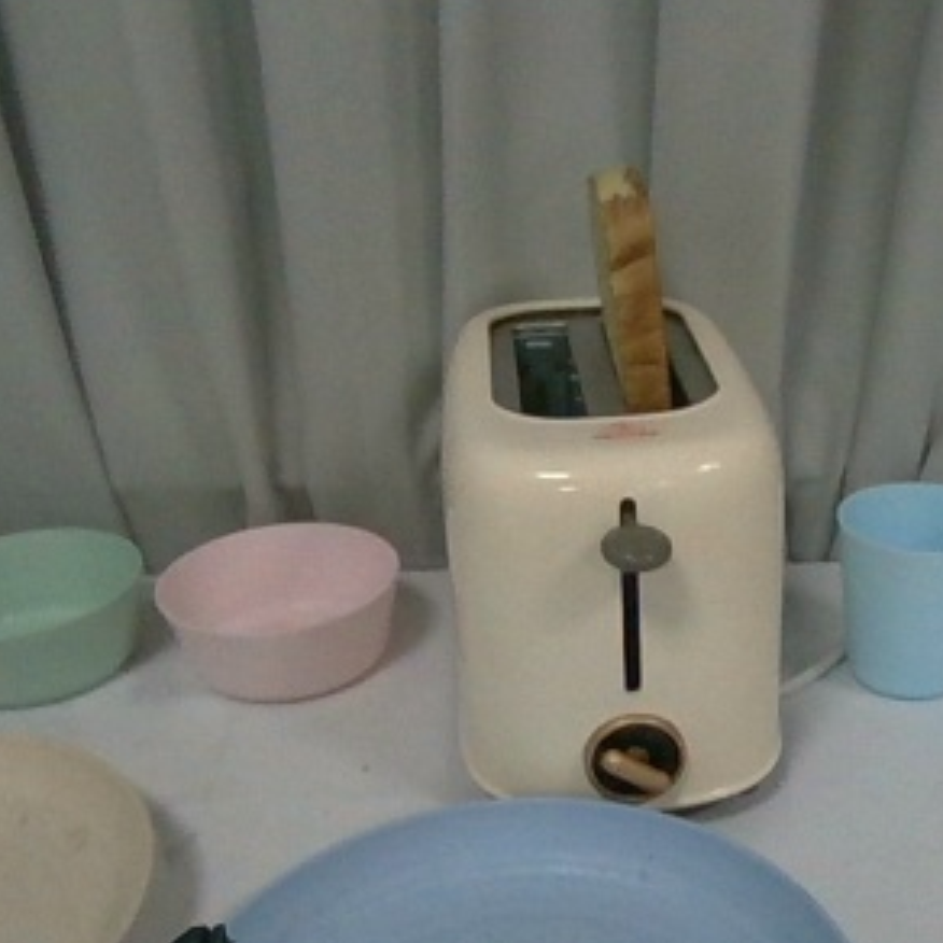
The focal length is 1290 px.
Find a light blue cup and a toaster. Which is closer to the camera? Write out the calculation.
Light blue cup: pixel (931, 611), depth ≈ 58.3 cm
Toaster: pixel (615, 540), depth ≈ 44.7 cm
Depths: 44.7 < 58.3
Closer: toaster
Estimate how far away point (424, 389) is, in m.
0.665
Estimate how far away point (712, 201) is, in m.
0.595
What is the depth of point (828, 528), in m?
0.714
